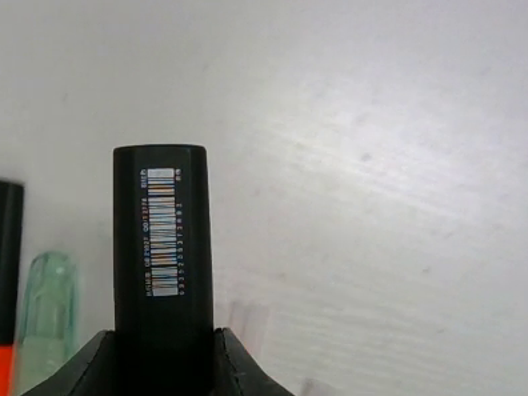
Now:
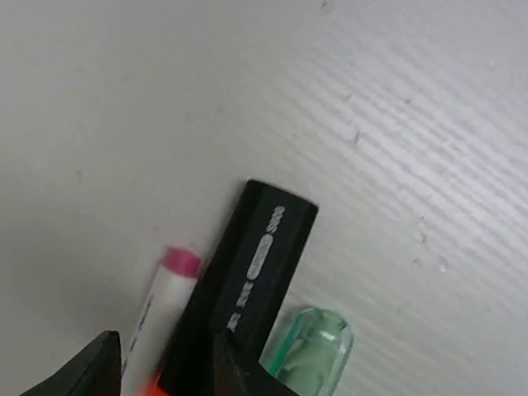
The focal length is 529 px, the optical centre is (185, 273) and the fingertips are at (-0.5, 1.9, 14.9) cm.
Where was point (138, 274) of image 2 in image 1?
out of view
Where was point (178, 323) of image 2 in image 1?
out of view
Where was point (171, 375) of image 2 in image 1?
out of view
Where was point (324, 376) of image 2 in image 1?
[63, 300]
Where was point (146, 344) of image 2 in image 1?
out of view
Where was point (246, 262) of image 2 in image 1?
out of view
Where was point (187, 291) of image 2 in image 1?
out of view
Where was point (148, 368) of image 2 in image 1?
out of view
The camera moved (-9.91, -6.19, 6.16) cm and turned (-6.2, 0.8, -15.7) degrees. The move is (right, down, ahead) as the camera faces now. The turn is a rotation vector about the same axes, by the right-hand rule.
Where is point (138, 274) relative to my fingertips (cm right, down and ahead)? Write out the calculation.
Same point in image 1: out of view, so can't triangulate
Estimated depth ≈ 17.5 cm
Right of the camera = (x − centre x) × depth ÷ focal length = (138 − 185) × 17.5 ÷ 529 = -1.6 cm
Down from the camera = (y − centre y) × depth ÷ focal length = (274 − 273) × 17.5 ÷ 529 = 0.0 cm
From the fingertips = (right, down, depth) − fingertips = (-1.6, 0.0, 17.5) − (-0.5, 1.9, 14.9) = (-1.1, -1.9, 2.6) cm
Would the fingertips close on that exact spot? no
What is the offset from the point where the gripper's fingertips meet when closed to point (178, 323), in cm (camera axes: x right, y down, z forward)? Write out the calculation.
Same point in image 1: out of view, so can't triangulate
Estimated depth ≈ 17.1 cm
Right of the camera = (x − centre x) × depth ÷ focal length = (178 − 185) × 17.1 ÷ 529 = -0.2 cm
Down from the camera = (y − centre y) × depth ÷ focal length = (323 − 273) × 17.1 ÷ 529 = 1.6 cm
From the fingertips = (right, down, depth) − fingertips = (-0.2, 1.6, 17.1) − (-0.5, 1.9, 14.9) = (0.3, -0.3, 2.2) cm
Would the fingertips close on that exact spot? no
